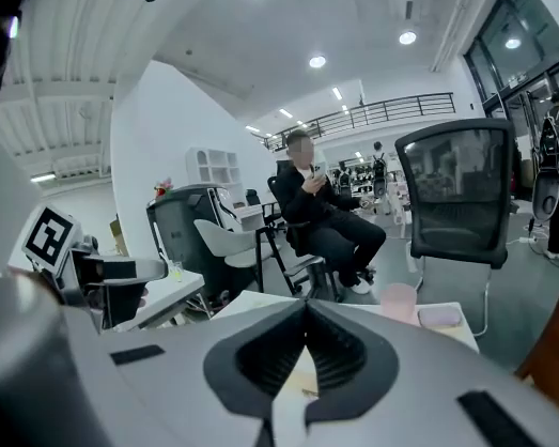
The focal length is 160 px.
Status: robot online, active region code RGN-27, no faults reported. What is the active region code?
RGN-27

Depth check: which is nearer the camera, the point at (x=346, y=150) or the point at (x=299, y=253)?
the point at (x=299, y=253)

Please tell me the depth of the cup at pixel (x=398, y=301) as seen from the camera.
25.5 cm

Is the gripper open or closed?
The gripper looks open, with a gap between its jaws.

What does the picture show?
A gripper's dark jaws point towards a white table in a bright, high-ceilinged workspace, where a person in dark clothes sits among several office chairs.

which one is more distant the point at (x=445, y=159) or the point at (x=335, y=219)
the point at (x=335, y=219)

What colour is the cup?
The cup is pink.

